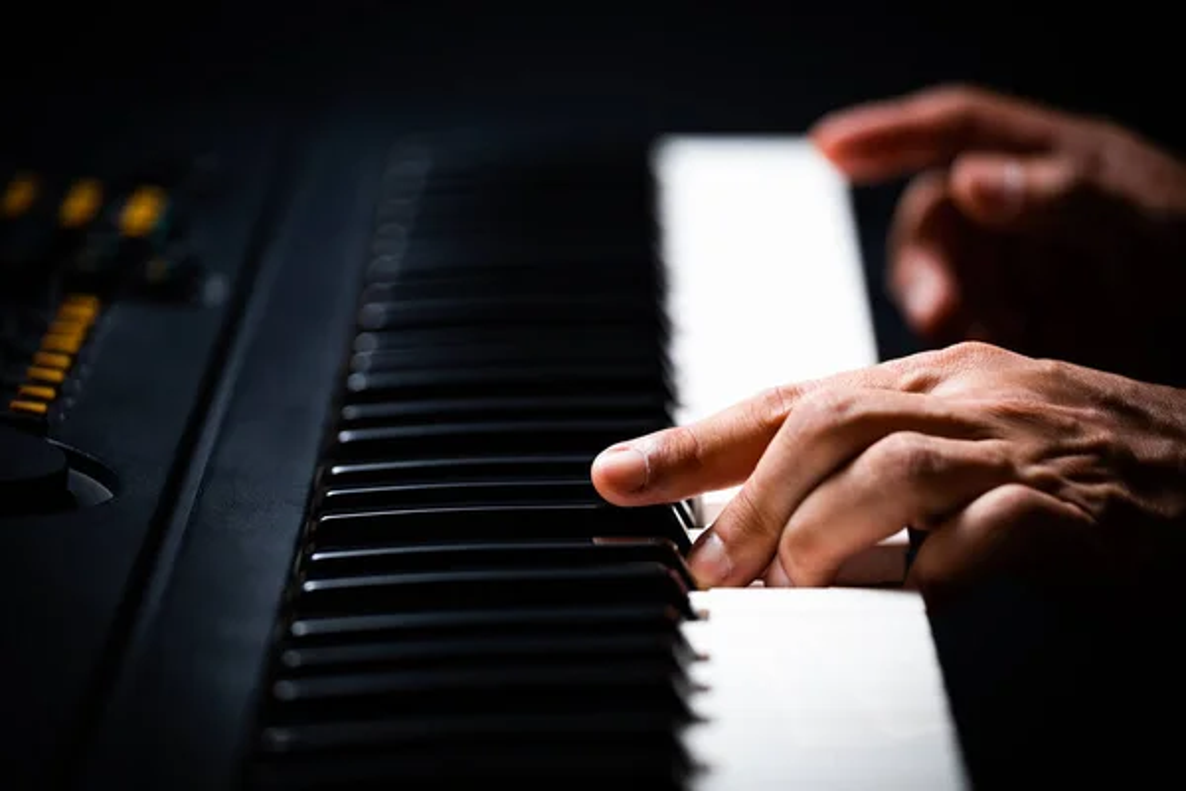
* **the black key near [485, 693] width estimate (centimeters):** 0.8
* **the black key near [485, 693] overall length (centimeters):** 8.8
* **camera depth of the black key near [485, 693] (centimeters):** 47.1
